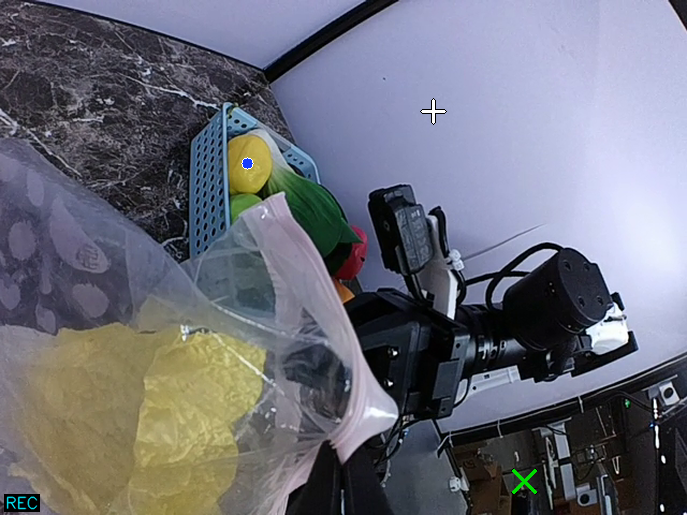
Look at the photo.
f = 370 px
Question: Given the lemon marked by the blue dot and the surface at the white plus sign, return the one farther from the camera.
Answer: The surface at the white plus sign is further away.

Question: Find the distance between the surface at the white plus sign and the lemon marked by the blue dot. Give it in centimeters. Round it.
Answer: It comes to 48 centimetres.

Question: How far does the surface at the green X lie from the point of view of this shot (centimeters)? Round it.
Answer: 341 centimetres or so.

